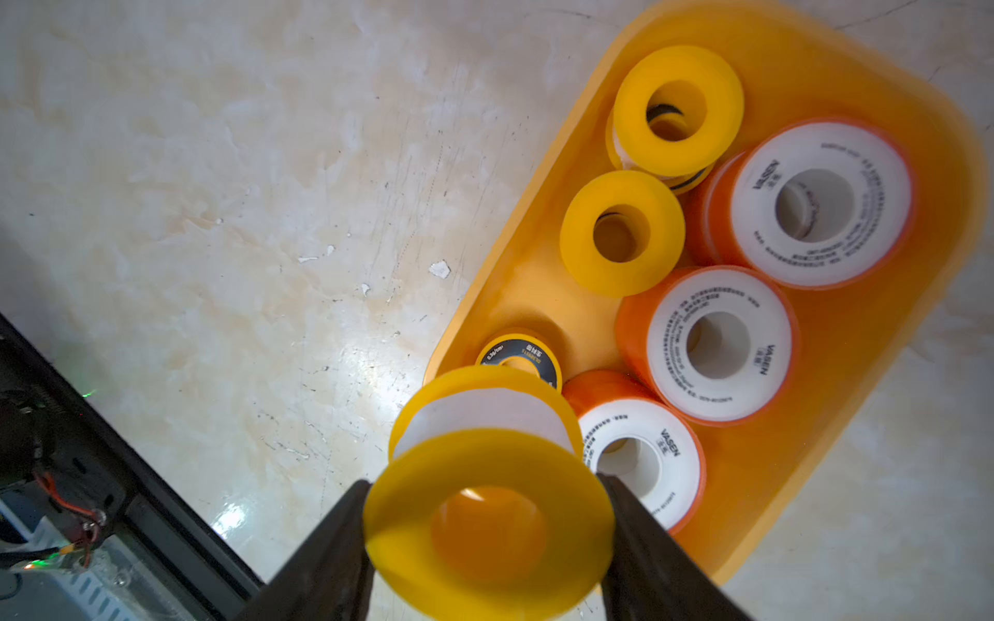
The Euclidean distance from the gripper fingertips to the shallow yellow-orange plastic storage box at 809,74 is 21.2 centimeters.
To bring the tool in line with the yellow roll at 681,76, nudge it right.
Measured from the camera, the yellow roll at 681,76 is 17.0 centimeters away.
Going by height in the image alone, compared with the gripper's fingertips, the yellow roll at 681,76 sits higher.
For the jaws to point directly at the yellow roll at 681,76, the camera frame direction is up.
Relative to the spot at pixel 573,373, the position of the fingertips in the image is lower.
